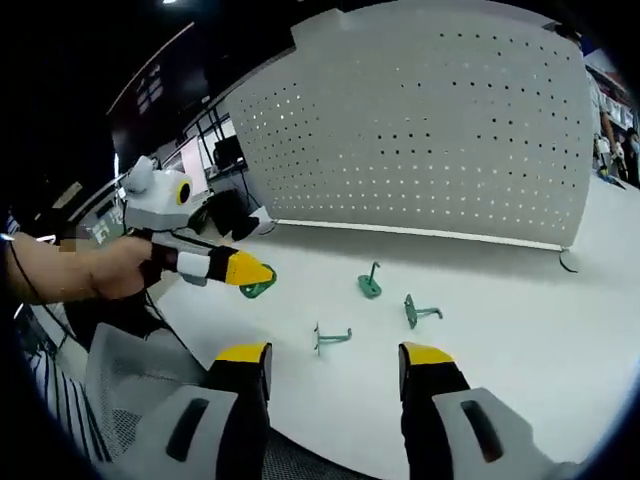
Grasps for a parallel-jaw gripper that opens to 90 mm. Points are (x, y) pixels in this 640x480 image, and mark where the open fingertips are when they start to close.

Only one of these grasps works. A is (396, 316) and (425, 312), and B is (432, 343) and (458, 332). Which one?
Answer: A

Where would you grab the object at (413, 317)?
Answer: [[399, 317], [421, 311]]

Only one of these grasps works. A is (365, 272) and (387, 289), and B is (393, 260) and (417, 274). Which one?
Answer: A

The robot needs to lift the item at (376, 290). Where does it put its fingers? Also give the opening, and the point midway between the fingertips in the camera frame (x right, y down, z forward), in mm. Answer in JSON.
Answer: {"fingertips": [[363, 273], [383, 292]], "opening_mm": 49, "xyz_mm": [57, 52, 292]}

